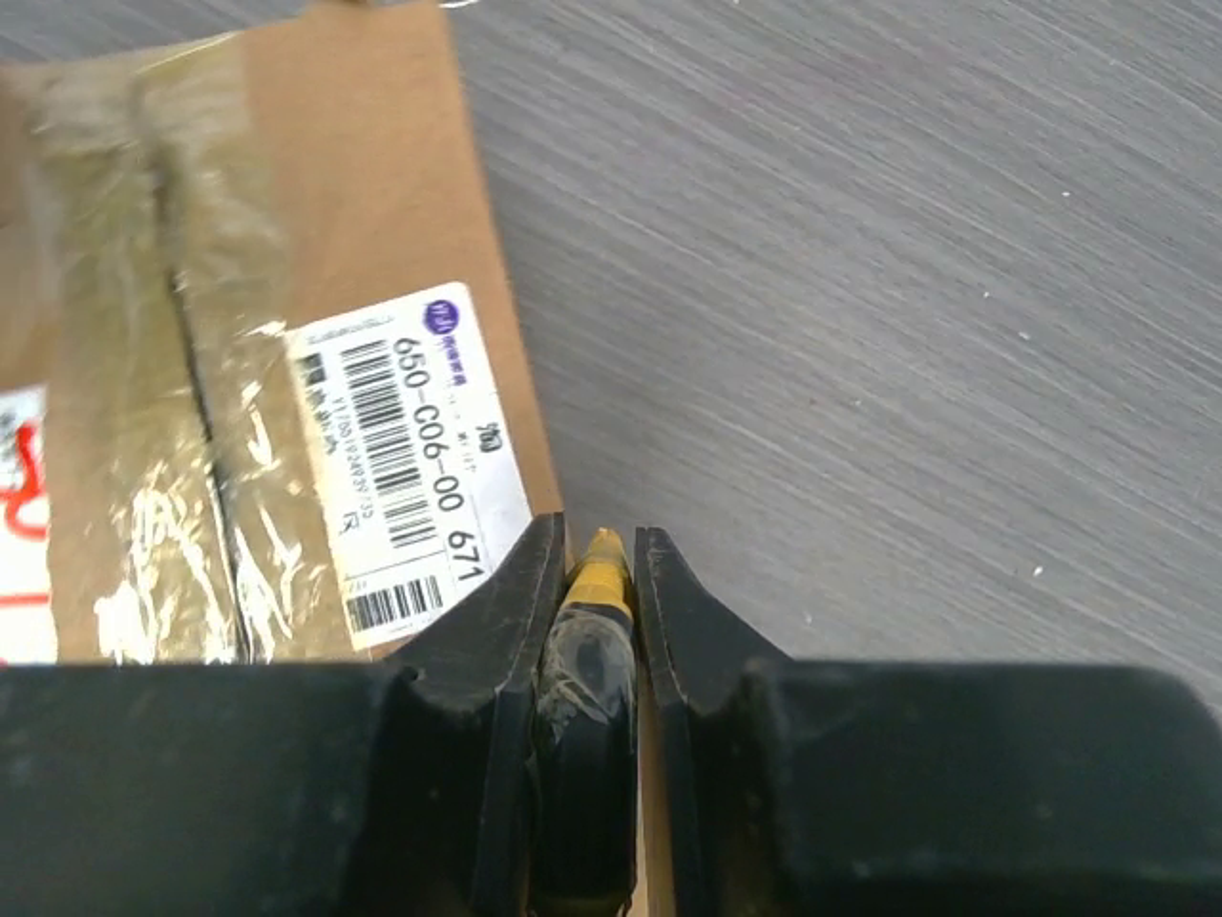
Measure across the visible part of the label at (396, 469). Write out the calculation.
Physical size ≈ 4.3 cm
Edges: (321, 490), (509, 438)
Apparent size = √((509 − 321)² + (490 − 438)²) = 195 px
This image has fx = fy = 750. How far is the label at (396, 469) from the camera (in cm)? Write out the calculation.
Depth = focal length × physical size ÷ apparent size = 750 × 4.3 ÷ 195 = 16.5 cm
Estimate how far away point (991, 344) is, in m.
0.288
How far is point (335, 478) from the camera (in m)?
0.166
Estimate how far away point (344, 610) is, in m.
0.163
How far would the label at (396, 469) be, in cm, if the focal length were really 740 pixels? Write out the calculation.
Depth = focal length × physical size ÷ apparent size = 740 × 4.3 ÷ 195 = 16.3 cm
